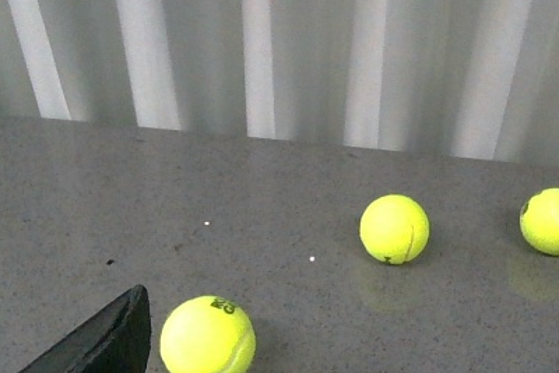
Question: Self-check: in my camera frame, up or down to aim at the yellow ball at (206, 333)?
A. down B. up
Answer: A.

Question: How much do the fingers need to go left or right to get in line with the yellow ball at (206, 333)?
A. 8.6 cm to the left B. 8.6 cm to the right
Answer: A.

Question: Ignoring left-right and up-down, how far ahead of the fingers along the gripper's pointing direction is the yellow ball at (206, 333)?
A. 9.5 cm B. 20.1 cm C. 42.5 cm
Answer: B.

